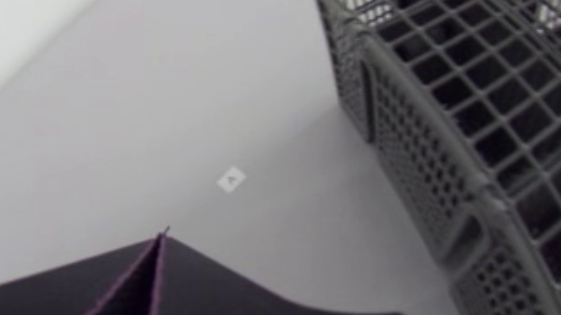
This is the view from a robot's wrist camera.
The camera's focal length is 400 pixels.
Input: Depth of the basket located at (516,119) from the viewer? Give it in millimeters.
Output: 139
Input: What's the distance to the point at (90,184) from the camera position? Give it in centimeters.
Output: 32.2
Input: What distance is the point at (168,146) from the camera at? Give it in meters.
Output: 0.324
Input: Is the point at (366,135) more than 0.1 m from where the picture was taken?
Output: Yes
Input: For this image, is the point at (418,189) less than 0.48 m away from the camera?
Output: Yes
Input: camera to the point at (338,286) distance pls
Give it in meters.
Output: 0.238
